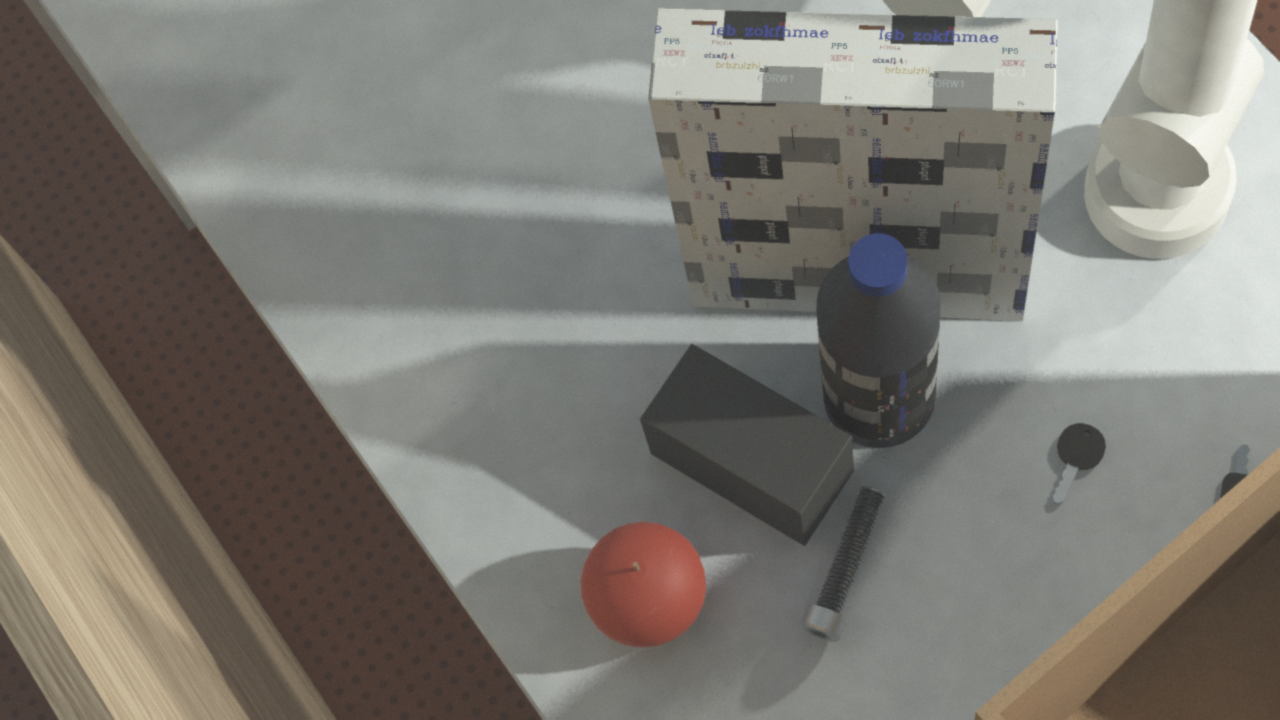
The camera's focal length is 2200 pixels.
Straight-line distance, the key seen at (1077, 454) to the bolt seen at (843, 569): 16cm.
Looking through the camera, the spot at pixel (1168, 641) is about 124cm away.
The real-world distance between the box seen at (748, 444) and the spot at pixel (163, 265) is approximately 103cm.
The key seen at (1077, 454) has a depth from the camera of 129cm.
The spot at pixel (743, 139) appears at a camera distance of 113cm.
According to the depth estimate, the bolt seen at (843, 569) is 126cm from the camera.
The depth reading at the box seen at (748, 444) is 125cm.
